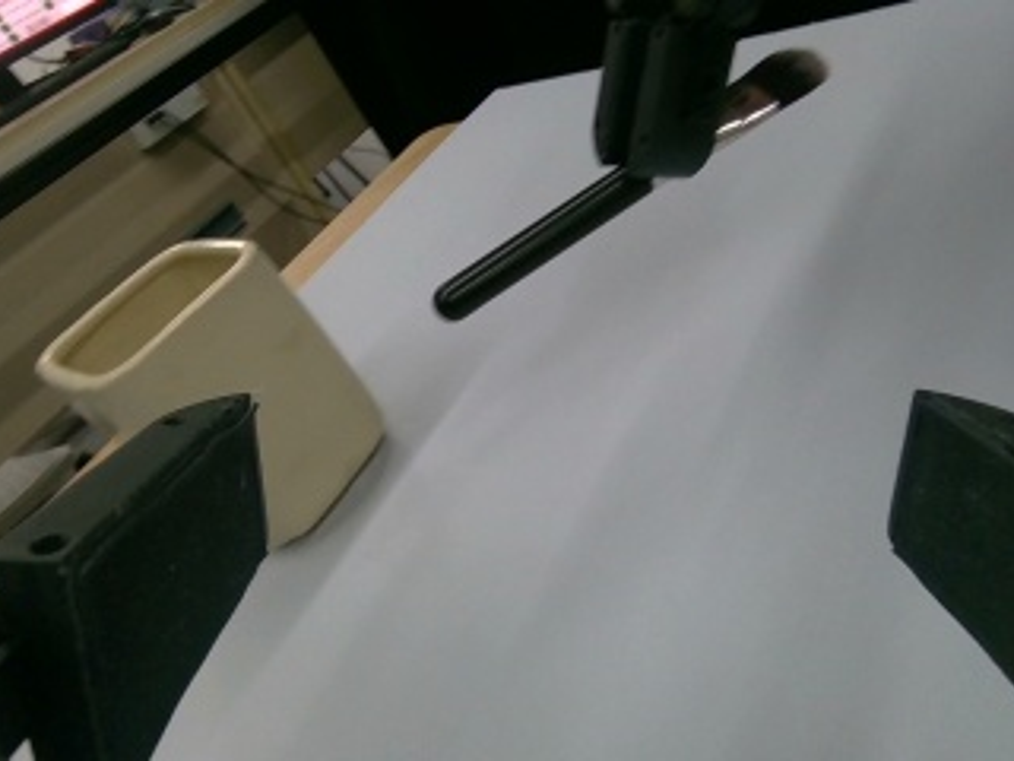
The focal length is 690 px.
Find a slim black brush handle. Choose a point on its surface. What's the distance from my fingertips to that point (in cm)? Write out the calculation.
Where the fingertips would meet: pixel (560, 425), depth ≈ 11.4 cm
Slim black brush handle: pixel (606, 198), depth ≈ 20.3 cm
Forward = object depth − fingertip depth = 20.3 − 11.4 = 8.9 cm
Right of the fingertips ≈ 2.1 cm
Down from the fingertips ≈ -6.1 cm
Total distance = √(forward² + right² + down²) = √(8.9² + 2.1² + (-6.1)²) = 11.0 cm
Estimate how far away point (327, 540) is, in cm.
28.8
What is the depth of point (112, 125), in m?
1.02
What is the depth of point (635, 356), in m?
0.29
